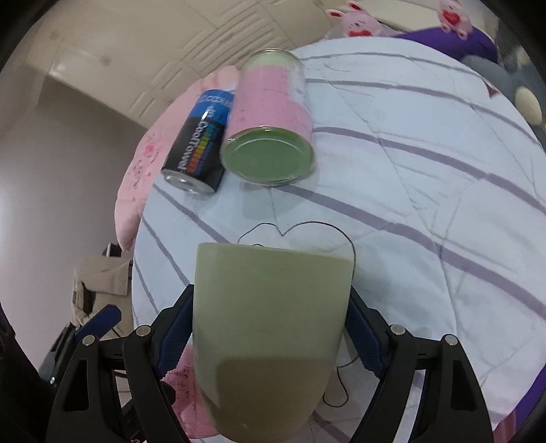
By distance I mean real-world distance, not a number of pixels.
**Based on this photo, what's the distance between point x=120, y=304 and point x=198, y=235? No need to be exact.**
69 centimetres.

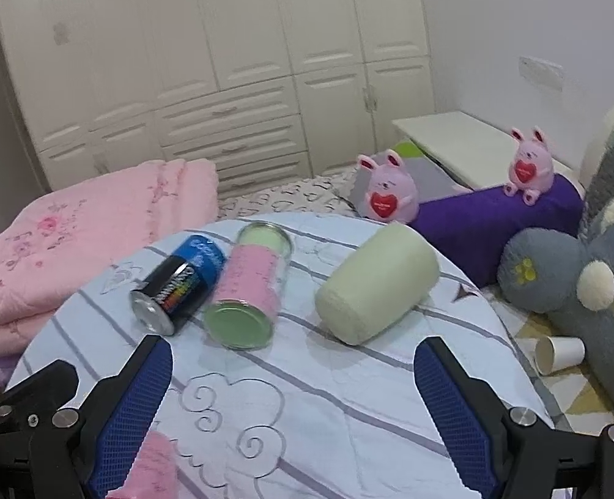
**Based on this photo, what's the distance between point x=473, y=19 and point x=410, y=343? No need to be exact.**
157 centimetres.

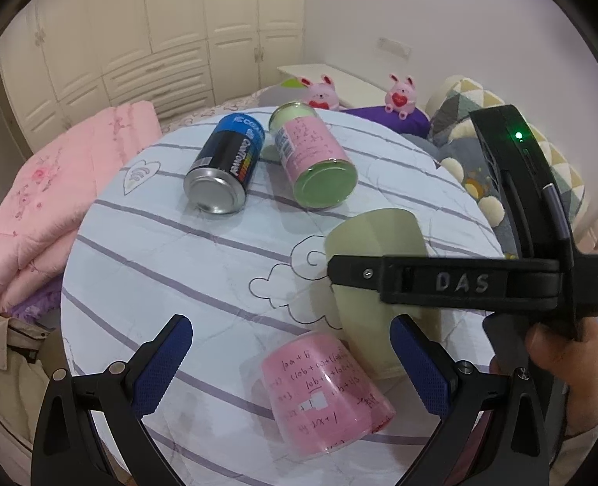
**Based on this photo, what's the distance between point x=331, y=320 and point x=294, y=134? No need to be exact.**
18 centimetres.

